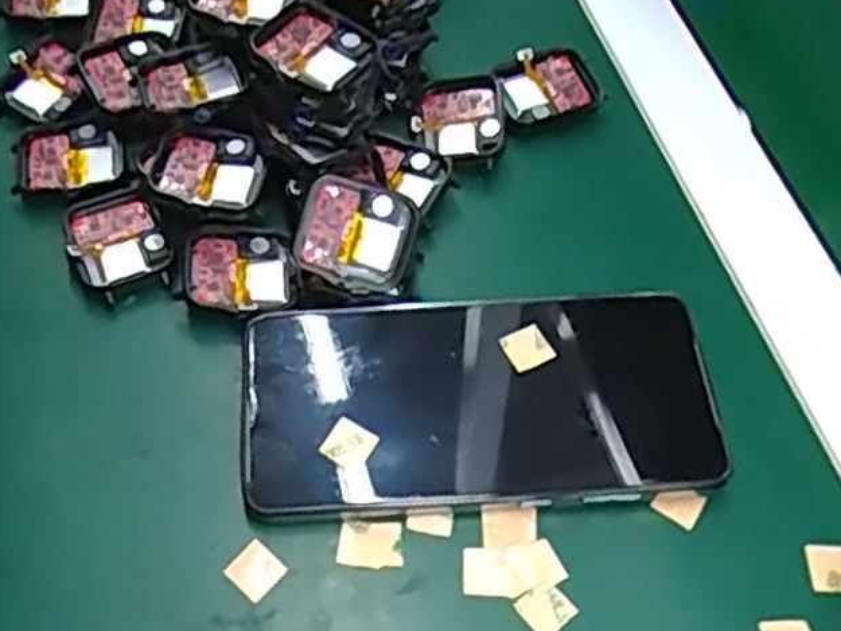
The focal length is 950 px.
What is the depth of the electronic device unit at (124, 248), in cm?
37.0
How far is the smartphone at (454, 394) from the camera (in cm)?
33.3
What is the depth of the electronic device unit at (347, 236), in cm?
34.8
